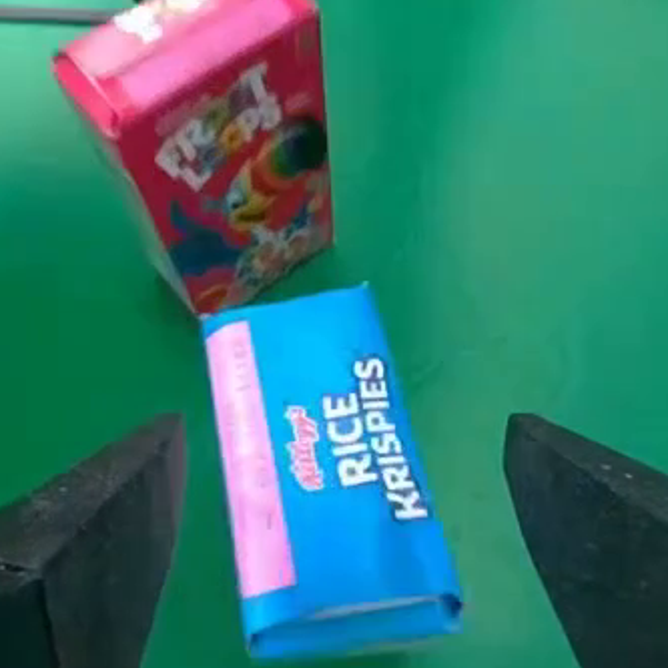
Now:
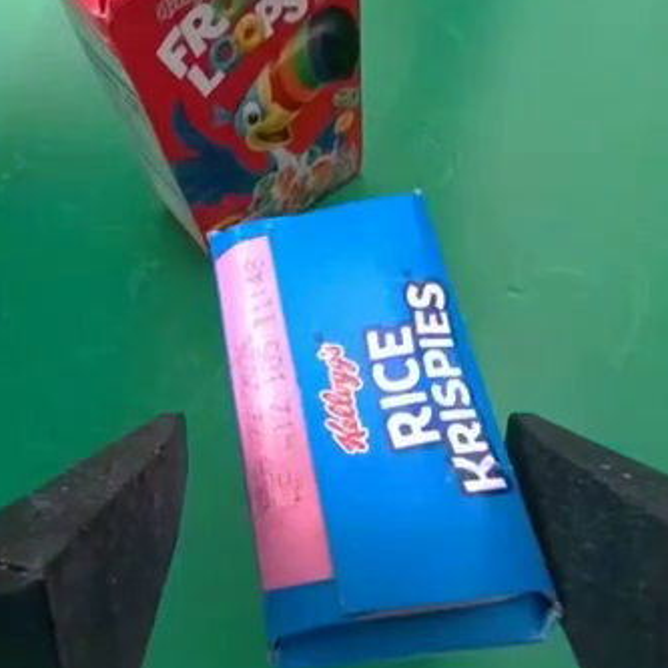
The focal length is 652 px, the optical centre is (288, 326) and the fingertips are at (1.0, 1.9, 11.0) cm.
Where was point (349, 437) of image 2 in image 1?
[309, 478]
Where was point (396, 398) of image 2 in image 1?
[344, 448]
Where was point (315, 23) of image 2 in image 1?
[288, 128]
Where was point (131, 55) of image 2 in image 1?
[135, 163]
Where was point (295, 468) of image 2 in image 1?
[267, 502]
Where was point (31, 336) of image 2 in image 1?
[36, 387]
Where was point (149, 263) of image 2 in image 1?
[145, 322]
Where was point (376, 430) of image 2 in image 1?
[329, 472]
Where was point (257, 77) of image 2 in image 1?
[239, 171]
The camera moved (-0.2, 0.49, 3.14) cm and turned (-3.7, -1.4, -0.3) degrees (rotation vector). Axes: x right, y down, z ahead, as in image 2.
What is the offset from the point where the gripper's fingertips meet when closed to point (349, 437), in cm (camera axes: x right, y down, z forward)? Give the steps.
In image 1: (309, 478)
Lens distortion: small
Corrected for the turn = (309, 478) rotated by (3.7, 1.4, 0.3) degrees = (324, 434)
Shift in x = 324 - 349 = -25 px
Pixels from centre = 324 - 288 = 36 px
Depth = (focal length · move right - pixels from centre · move ahead) / shift = (652 · (-0.2) - 36 · 3.14) / (-25) = (-130.4 - 113.04) / (-25) = -243.44 / (-25) = 9.7 cm
Right of the camera = (x - centre x) · depth / focal length = (349 - 288) · 9.7 / 652 = 0.9 cm
Down from the camera = (y - centre y) · depth / focal length = (437 - 326) · 9.7 / 652 = 1.7 cm
Offset = (right, down, depth) - fingertips = (0.9, 1.7, 9.7) - (1.0, 1.9, 11.0) = (-0.1, -0.2, -1.3) cm
Between the fingers? yes
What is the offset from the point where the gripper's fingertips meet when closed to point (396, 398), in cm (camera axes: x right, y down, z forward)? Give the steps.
In image 1: (344, 448)
Lens distortion: small
Corrected for the turn = (344, 448) rotated by (3.7, 1.4, 0.3) degrees = (359, 405)
Shift in x = 359 - 396 = -37 px
Pixels from centre = 359 - 288 = 71 px
Depth = (focal length · move right - pixels from centre · move ahead) / shift = (652 · (-0.2) - 71 · 3.14) / (-37) = (-130.4 - 222.94) / (-37) = -353.34 / (-37) = 9.5 cm
Right of the camera = (x - centre x) · depth / focal length = (396 - 288) · 9.5 / 652 = 1.6 cm
Down from the camera = (y - centre y) · depth / focal length = (398 - 326) · 9.5 / 652 = 1.0 cm
Offset = (right, down, depth) - fingertips = (1.6, 1.0, 9.5) - (1.0, 1.9, 11.0) = (0.6, -0.9, -1.5) cm
Between the fingers? maybe
